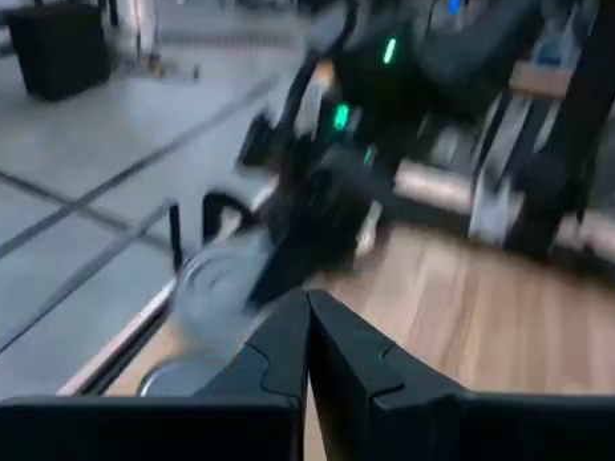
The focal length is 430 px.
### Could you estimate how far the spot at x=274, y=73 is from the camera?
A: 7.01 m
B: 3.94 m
B

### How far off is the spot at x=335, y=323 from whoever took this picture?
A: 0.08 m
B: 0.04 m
A

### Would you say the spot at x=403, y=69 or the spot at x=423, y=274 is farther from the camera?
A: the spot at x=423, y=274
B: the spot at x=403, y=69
A

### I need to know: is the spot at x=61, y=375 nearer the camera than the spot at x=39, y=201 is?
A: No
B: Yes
B

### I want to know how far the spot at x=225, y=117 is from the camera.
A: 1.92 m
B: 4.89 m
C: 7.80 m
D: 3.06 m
D

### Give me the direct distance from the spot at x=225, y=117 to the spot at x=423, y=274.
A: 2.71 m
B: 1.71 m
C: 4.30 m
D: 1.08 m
A

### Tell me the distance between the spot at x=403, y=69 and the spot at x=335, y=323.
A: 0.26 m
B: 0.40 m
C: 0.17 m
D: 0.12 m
A

